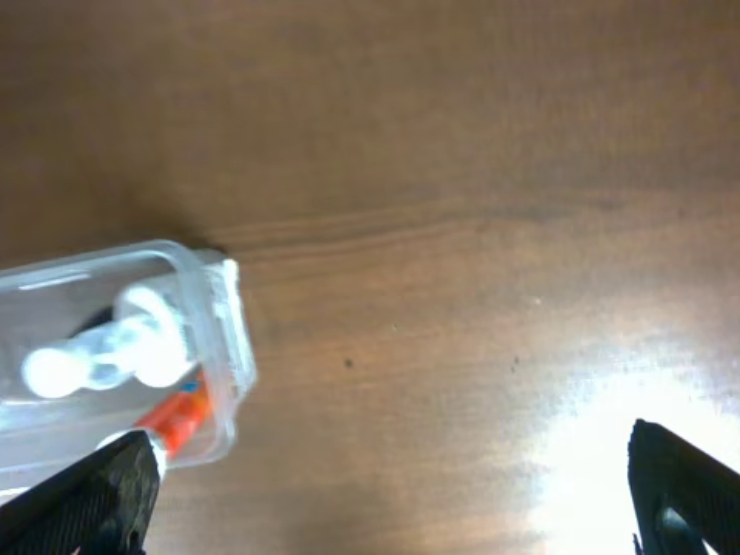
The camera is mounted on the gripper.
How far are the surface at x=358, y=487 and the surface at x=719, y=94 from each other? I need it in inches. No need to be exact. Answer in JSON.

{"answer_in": 15}

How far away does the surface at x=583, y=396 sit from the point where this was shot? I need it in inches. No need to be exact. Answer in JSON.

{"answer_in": 15}

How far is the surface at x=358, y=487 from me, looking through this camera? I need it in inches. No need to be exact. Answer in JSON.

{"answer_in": 16}

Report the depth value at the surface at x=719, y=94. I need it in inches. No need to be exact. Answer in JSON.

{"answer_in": 14}

